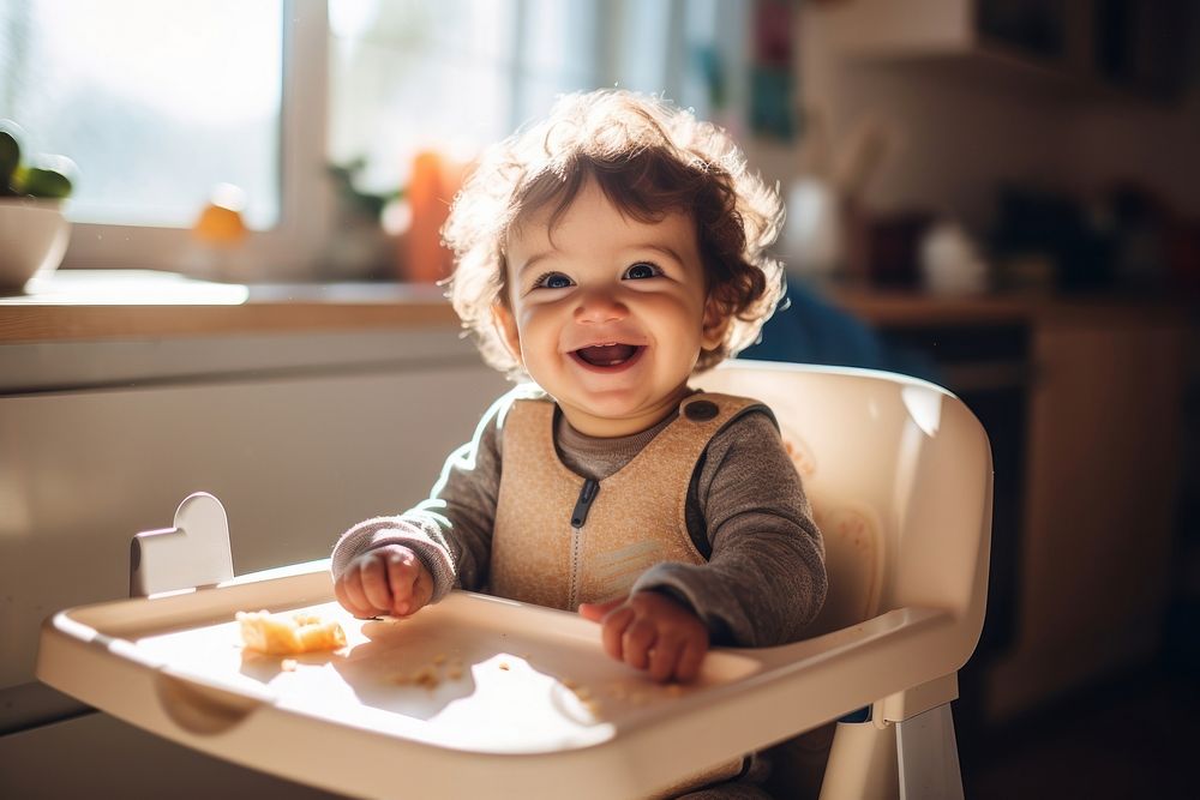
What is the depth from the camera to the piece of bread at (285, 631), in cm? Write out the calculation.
Edges: (239, 633), (346, 634)
Actual size across the line of sight ≈ 6.8 cm
Size in pixels = √((346 - 239)² + (634 - 633)²) = 107 px
Focal length ≈ 1150 px
Distance from the camera = focal length × actual size / size in pixels = 1150 × 6.8 / 107 = 73.1 cm
